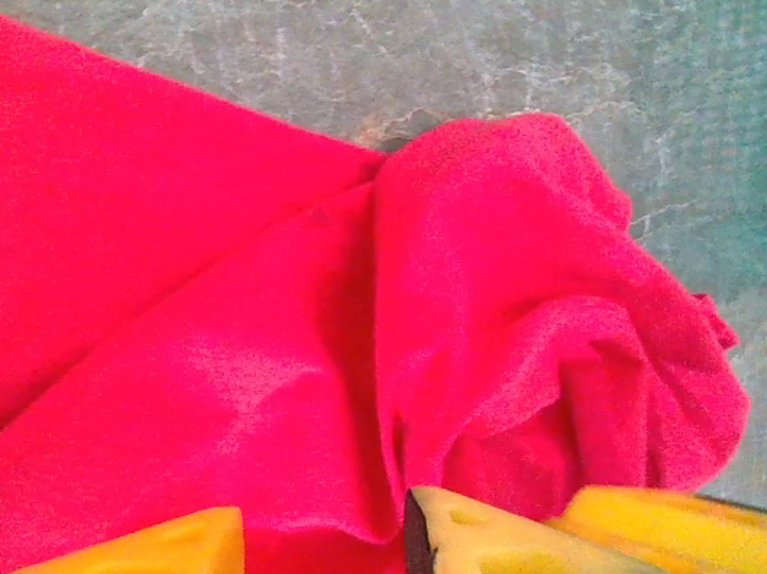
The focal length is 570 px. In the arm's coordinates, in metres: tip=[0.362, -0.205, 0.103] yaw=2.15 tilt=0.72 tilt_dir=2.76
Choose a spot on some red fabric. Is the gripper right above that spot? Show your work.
Red fabric: pixel (196, 234)
Where the gripper would land: (177, 432)
Gap right in the image ≈ 0.011 m
Gap up in the image ≈ 0.052 m
Image right, in the arm's axes = (cos(yaw), sin(yaw)) = (cos(2.15), sin(2.15)) = (-0.547, 0.837)
Image up, in the arm's axes = (-sin(yaw), cos(yaw)) = (-0.837, -0.547)
Move = gap right × image right + gap up × image up = 0.011 × (-0.547, 0.837) + 0.052 × (-0.837, -0.547) = (-0.050, -0.019) m
Target = tip + move = (0.362, -0.205) + (-0.050, -0.019) = (0.312, -0.224) m
Distance to move = √((-0.050)² + (-0.019)²) = 0.053 m
Lined up (within 0.02 m)? 0.053 ≥ 0.02, so no
